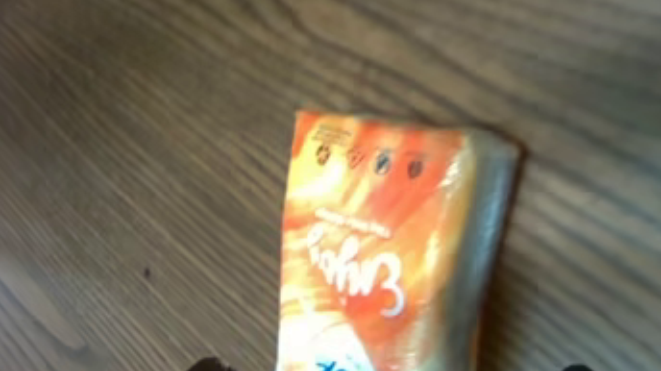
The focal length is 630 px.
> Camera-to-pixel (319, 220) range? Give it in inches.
About 5.7 in from the camera.
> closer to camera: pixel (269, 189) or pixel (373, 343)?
Pixel (373, 343).
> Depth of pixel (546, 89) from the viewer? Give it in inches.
Close to 5.5 in.
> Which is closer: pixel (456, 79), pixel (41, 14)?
Pixel (456, 79) is closer.
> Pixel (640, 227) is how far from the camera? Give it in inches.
Somewhere near 5.0 in.
